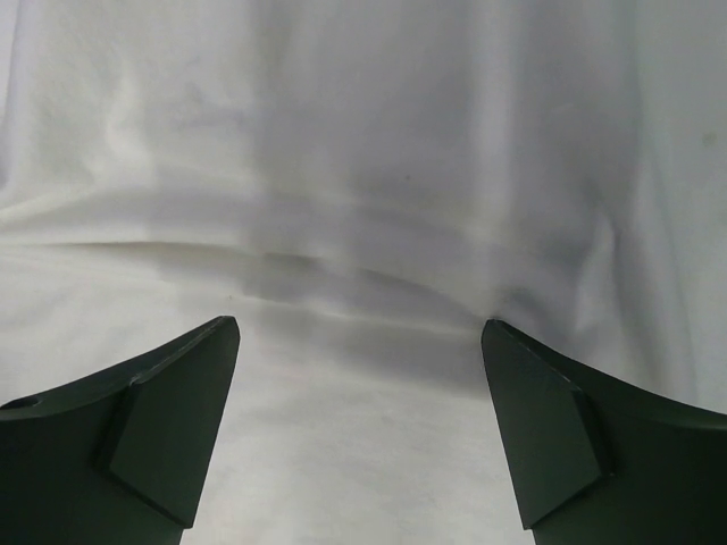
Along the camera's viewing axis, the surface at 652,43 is 11.1 centimeters out.
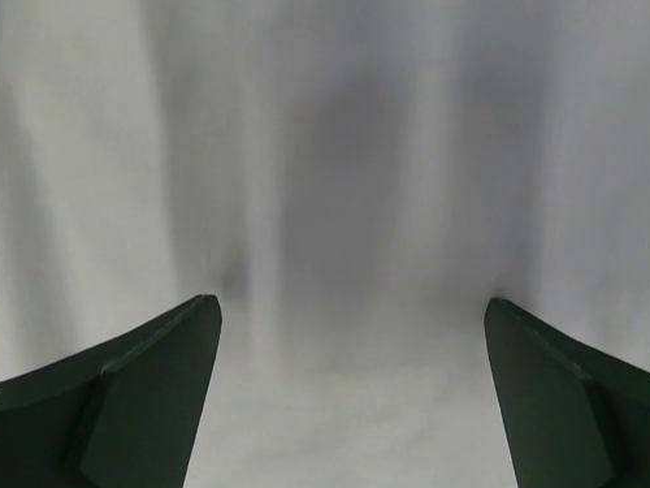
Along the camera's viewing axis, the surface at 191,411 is 13.0 centimeters out.
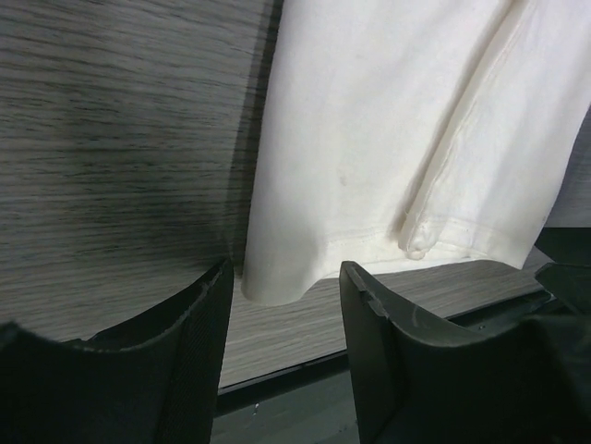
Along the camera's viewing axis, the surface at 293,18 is 11.9 centimeters out.
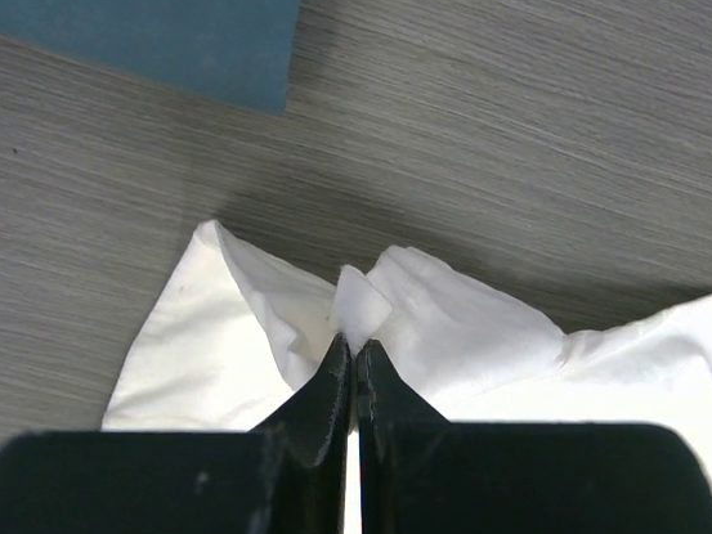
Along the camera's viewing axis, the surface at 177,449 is 3.3 centimeters out.
